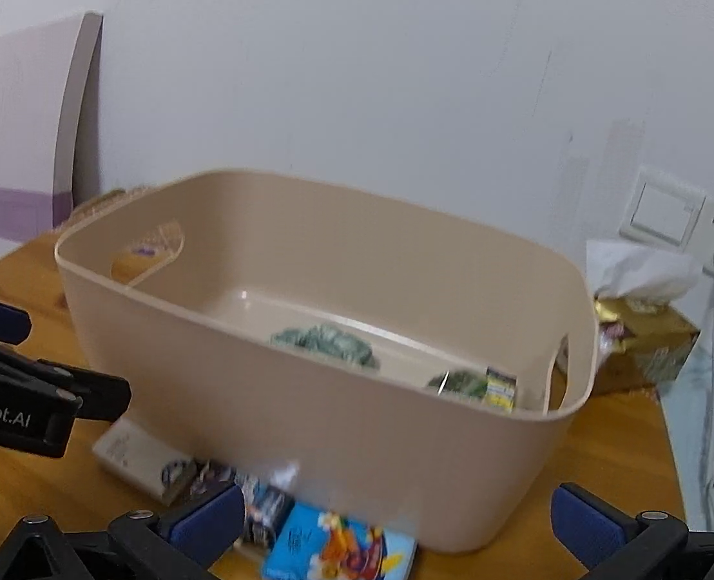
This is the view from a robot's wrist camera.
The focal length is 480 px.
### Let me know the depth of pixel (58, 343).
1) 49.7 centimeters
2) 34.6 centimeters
2) 34.6 centimeters

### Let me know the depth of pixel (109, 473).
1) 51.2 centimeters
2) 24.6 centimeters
2) 24.6 centimeters

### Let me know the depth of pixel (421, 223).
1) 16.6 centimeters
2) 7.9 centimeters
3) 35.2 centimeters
3) 35.2 centimeters

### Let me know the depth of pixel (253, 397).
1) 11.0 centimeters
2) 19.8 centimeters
2) 19.8 centimeters

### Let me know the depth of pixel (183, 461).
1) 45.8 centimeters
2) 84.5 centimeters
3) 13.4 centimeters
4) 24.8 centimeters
4) 24.8 centimeters

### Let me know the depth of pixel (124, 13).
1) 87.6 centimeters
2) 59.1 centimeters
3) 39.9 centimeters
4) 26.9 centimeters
2) 59.1 centimeters

